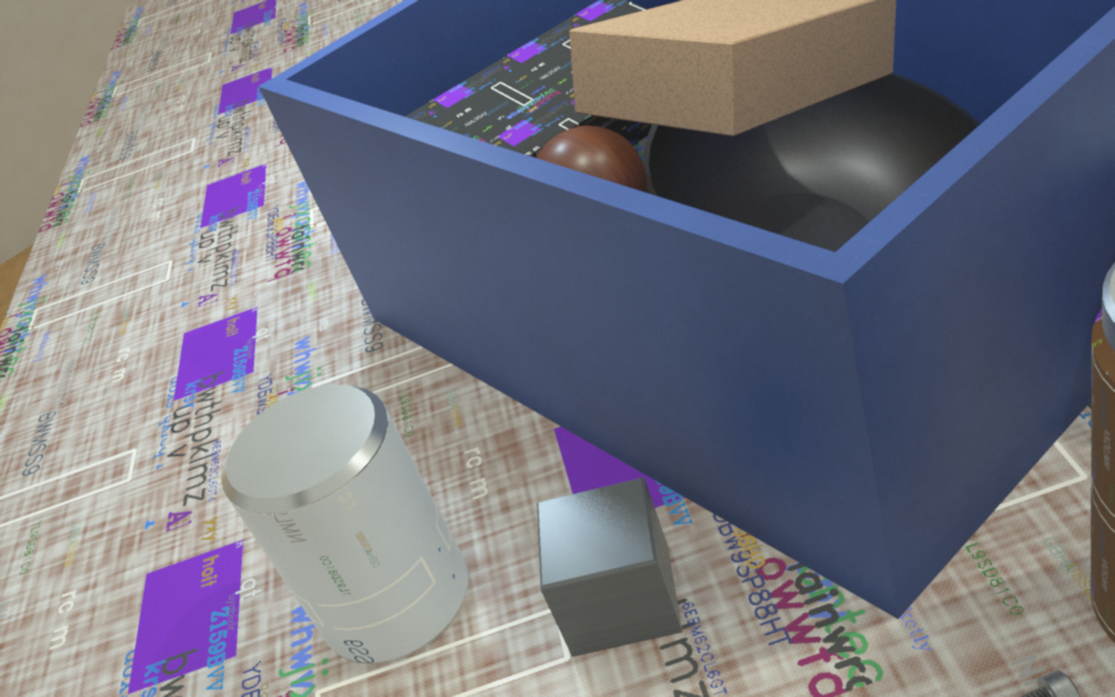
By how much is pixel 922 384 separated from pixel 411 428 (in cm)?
31.5

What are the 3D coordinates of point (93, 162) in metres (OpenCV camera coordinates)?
(-0.454, -0.182, 1.088)

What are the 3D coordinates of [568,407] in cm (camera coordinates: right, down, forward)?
(0.6, 3.0, 56.5)

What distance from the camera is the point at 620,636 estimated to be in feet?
1.525

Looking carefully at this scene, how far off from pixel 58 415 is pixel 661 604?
48.0 cm

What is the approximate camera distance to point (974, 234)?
0.383m

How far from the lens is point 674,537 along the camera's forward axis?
1.667 feet

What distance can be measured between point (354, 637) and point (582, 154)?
0.814 ft

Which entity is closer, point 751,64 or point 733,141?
point 751,64

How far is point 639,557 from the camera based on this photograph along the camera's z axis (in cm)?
44.1

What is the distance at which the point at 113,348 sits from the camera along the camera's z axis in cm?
79.2

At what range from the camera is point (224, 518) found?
0.611 m

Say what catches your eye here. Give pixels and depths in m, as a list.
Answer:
- can [348,522]: 0.445 m

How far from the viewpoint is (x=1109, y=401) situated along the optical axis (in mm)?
337

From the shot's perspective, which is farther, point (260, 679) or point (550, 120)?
point (550, 120)

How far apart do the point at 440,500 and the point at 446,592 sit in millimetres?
82

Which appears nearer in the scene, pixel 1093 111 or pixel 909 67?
pixel 1093 111

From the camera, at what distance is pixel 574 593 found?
1.466ft
